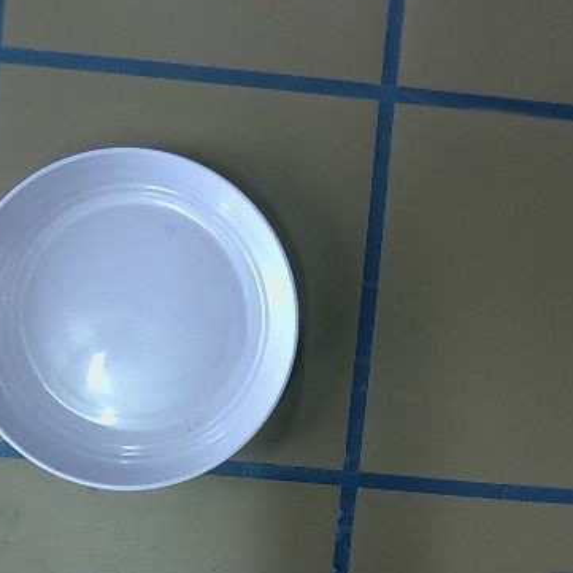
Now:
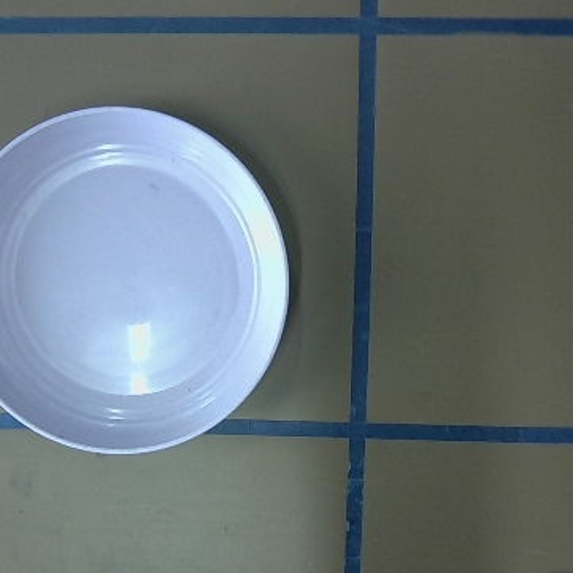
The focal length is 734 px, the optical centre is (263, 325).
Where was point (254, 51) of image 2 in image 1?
[278, 107]
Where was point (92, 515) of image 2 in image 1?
[80, 549]
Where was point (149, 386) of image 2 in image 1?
[150, 423]
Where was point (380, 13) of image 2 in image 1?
[399, 82]
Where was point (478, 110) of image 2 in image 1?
[485, 182]
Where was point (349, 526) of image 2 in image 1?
[336, 572]
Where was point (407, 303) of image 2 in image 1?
[406, 359]
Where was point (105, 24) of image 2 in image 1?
[135, 66]
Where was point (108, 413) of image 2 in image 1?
[106, 448]
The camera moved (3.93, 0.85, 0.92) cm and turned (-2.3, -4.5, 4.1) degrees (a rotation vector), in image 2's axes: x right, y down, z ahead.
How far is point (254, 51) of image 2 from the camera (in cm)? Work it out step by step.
In image 1: (278, 107)
Lens distortion: small
Corrected for the turn = (278, 107) rotated by (2.3, 4.5, -4.1) degrees = (319, 71)
Disparity in x = 319 - 254 = 65 px
Pixels from centre = 319 - 263 = 56 px
Depth = (focal length * move right - pixels from centre * move ahead) / disparity = (734 * 3.93 - 56 * 0.92) / 65 = (2884.62 - 51.52) / 65 = 2833.1 / 65 = 43.6 cm
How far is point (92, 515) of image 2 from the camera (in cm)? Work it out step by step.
In image 1: (80, 549)
Lens distortion: small
Corrected for the turn = (80, 549) rotated by (2.3, 4.5, -4.1) degrees = (157, 524)
Disparity in x = 157 - 92 = 65 px
Pixels from centre = 157 - 263 = -106 px
Depth = (focal length * move right - pixels from centre * move ahead) / disparity = (734 * 3.93 - (-106) * 0.92) / 65 = (2884.62 - (-97.52)) / 65 = 2982.14 / 65 = 45.9 cm
